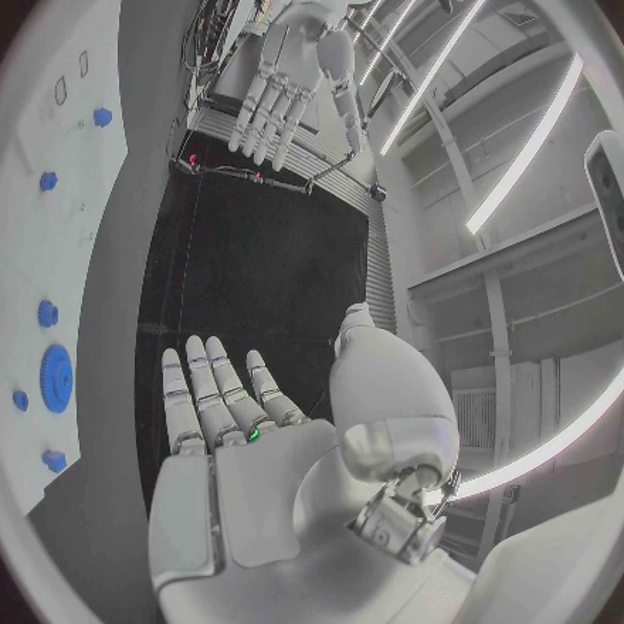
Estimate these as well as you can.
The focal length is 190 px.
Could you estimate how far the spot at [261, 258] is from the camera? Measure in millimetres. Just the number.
980
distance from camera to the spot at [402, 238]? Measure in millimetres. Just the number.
2088
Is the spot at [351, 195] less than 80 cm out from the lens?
no
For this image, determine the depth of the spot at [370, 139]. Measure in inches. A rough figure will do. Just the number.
85
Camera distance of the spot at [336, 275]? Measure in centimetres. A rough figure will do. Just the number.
129
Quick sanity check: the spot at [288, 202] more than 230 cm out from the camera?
no
